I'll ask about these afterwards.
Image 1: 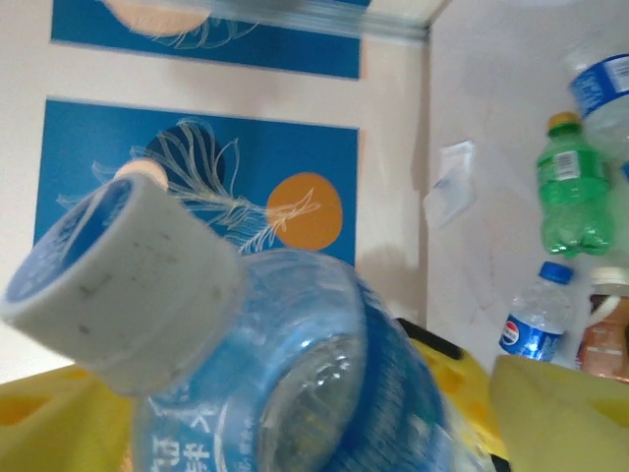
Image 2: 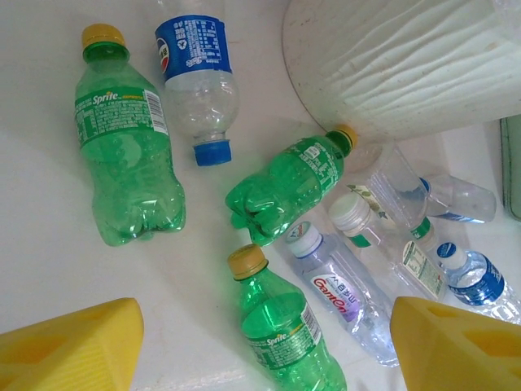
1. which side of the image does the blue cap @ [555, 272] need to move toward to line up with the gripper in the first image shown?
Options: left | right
left
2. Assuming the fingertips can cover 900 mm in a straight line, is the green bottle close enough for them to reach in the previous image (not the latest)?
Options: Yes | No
Yes
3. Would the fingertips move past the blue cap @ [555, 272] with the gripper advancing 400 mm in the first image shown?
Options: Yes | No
Yes
